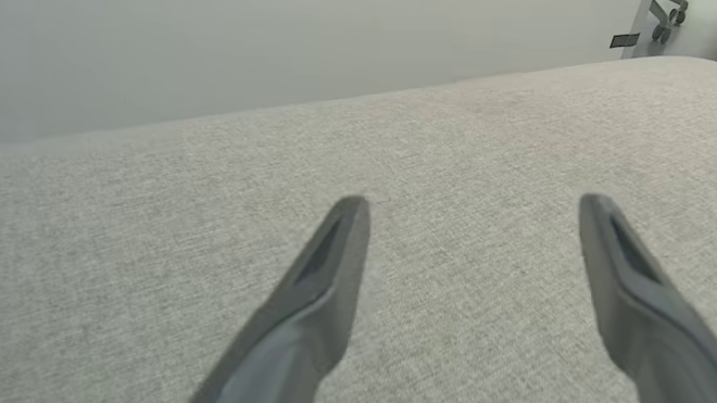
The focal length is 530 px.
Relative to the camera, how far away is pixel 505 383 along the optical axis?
149mm

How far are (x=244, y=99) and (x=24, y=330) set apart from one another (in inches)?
15.73

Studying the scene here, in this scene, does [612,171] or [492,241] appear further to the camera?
[612,171]

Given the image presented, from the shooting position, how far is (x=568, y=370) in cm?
15.3

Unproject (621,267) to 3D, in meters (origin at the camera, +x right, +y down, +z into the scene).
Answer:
(0.040, 0.010, 0.077)

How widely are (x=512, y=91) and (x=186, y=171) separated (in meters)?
0.23

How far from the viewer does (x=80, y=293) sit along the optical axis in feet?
0.57

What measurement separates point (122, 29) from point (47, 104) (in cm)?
8.6

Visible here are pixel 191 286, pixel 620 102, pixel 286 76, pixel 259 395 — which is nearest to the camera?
pixel 259 395

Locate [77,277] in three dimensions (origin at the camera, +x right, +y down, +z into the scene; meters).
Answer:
(-0.086, 0.023, 0.180)

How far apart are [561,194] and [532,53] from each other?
19.76 inches

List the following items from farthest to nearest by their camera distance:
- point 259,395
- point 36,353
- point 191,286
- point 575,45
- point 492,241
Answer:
point 575,45 > point 492,241 > point 191,286 > point 36,353 > point 259,395

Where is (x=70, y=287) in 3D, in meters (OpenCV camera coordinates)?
(-0.086, 0.026, 0.176)

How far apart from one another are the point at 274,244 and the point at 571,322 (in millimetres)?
106

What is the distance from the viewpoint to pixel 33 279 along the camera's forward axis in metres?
0.18

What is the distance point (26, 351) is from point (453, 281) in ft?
0.41

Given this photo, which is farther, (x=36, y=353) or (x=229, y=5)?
(x=229, y=5)

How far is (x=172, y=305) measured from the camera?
171mm

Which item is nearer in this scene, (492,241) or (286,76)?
(492,241)

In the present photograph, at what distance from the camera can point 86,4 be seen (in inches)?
17.28

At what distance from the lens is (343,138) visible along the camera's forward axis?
272 millimetres

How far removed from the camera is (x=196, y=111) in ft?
1.71

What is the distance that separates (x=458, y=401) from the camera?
14.5cm
